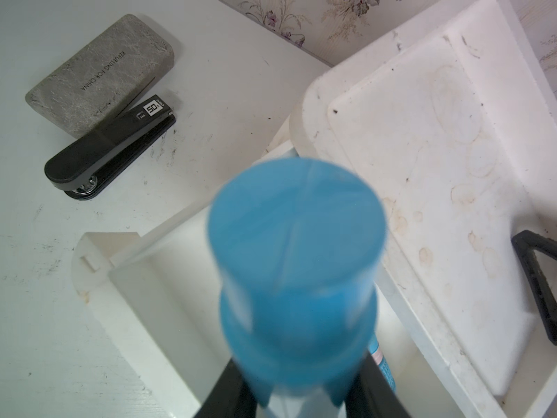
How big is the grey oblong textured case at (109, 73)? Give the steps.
Real size ≈ 15.8 cm
Opposite edges: (50, 121), (158, 35)
Size in the image = √((158 − 50)² + (121 − 35)²) = 138 px
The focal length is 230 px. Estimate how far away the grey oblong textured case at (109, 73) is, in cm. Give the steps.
Distance = focal length × real size ÷ size in the image = 230 × 15.8 ÷ 138 = 26.3 cm
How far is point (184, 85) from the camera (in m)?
0.34
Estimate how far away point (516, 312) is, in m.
0.19
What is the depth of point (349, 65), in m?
0.14
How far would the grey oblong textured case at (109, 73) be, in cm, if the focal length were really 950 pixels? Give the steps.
Distance = focal length × real size ÷ size in the image = 950 × 15.8 ÷ 138 = 108.8 cm
